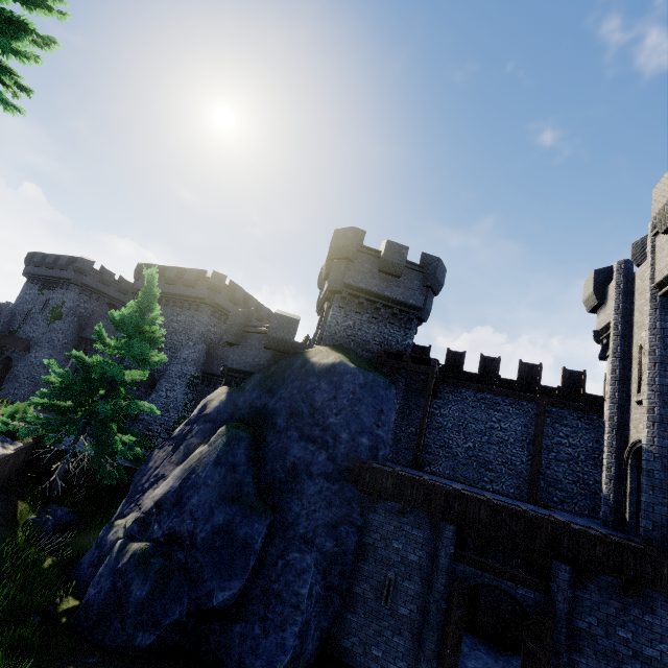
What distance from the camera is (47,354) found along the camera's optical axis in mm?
36656

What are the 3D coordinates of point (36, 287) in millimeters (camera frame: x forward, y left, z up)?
(41219, 36775, 5732)

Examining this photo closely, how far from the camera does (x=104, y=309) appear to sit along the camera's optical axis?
48.1 metres

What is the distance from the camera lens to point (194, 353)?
30406 mm

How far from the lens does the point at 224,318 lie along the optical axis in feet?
111

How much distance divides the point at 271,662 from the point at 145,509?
586 cm

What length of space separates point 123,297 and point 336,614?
45.5 metres

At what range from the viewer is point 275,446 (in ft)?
41.6

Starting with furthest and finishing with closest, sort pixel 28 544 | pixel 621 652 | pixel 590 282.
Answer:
pixel 590 282 > pixel 28 544 > pixel 621 652

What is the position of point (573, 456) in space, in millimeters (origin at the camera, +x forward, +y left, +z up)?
(15914, -11413, -5843)

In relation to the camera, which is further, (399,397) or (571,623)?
(399,397)

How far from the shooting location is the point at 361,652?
10305 mm

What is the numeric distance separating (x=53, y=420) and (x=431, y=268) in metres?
19.1

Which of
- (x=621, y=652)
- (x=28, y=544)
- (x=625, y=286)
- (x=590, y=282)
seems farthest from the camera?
(x=590, y=282)

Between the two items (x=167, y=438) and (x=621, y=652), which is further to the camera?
(x=167, y=438)

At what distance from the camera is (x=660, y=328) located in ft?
36.9

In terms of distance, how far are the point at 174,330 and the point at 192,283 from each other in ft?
15.7

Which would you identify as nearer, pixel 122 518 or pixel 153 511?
pixel 153 511

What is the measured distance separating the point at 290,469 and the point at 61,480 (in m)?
10.5

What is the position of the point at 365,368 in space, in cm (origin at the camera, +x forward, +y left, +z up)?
(1518, -145, -159)

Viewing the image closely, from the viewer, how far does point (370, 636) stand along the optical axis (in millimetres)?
10375

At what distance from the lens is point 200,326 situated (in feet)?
103

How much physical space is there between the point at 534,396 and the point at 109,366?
66.1 feet
